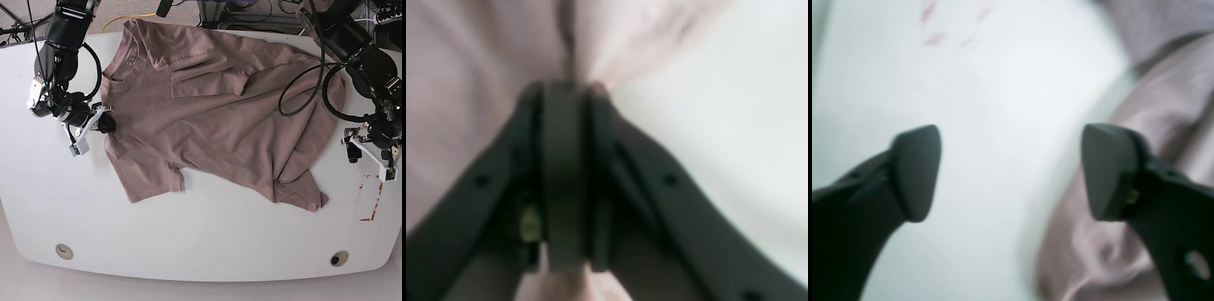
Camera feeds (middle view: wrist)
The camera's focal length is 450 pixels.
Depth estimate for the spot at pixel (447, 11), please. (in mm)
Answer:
146mm
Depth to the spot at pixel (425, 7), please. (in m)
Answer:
0.148m
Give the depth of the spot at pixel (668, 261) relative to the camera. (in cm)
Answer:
7.2cm
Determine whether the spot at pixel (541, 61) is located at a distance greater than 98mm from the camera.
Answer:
yes
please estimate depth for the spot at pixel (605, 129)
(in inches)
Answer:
3.8in
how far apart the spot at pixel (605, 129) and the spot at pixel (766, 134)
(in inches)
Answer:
2.4in
